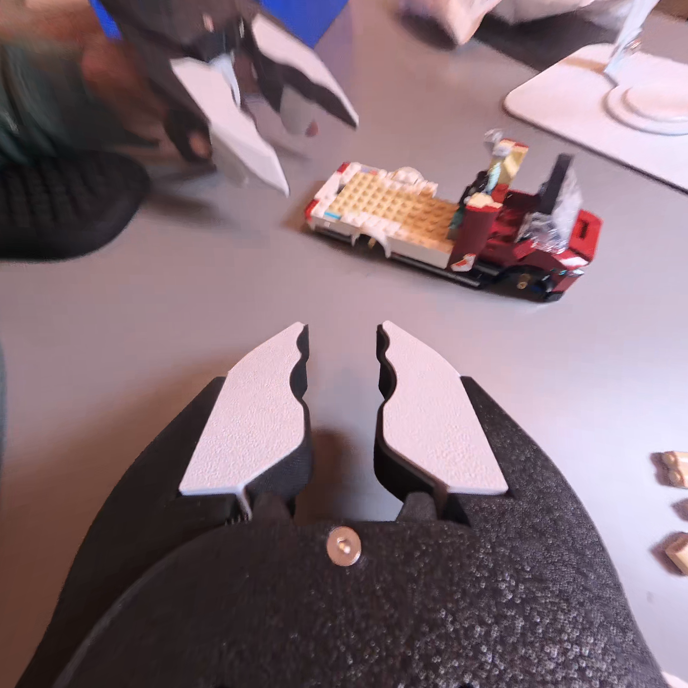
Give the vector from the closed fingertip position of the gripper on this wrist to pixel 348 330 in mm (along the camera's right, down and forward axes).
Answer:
(3, -1, 47)

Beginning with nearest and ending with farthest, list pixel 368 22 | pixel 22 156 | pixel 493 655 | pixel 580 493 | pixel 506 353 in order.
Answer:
pixel 493 655 < pixel 580 493 < pixel 506 353 < pixel 22 156 < pixel 368 22

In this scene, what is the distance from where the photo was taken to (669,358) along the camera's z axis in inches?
6.51

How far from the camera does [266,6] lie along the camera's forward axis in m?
0.271

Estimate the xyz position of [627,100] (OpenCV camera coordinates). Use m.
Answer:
(0.253, -0.218, 0.257)

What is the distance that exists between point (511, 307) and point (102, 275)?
308 mm

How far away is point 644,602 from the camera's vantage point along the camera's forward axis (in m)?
0.121

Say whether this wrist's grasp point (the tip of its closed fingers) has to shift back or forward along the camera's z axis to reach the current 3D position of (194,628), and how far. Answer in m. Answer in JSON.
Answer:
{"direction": "back", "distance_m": 0.103}

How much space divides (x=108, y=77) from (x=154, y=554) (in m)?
0.310

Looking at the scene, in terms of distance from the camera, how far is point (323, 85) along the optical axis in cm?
21.0

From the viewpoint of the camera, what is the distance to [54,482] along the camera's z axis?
16.3cm

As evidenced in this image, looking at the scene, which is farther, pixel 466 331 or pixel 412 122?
pixel 412 122

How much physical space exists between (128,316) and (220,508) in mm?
210

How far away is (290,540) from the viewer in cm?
5.0

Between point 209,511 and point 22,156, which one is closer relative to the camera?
point 209,511

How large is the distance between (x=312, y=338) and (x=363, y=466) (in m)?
0.084

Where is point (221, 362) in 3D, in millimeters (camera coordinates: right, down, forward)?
(-80, 12, 189)

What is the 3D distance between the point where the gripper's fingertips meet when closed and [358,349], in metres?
0.043

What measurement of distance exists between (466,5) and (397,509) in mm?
502

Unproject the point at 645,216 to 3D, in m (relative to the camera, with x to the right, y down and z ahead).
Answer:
(0.222, -0.094, 0.212)

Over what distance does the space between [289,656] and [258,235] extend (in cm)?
24.7

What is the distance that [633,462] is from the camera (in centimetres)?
14.4

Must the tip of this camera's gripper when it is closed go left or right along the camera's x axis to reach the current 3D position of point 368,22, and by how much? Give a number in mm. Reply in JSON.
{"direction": "right", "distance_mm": 34}

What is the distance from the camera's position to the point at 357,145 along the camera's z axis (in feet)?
0.919

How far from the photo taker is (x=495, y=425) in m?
0.077

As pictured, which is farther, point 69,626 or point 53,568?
point 53,568

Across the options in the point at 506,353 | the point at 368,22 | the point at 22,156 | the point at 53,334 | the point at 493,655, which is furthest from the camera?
the point at 368,22
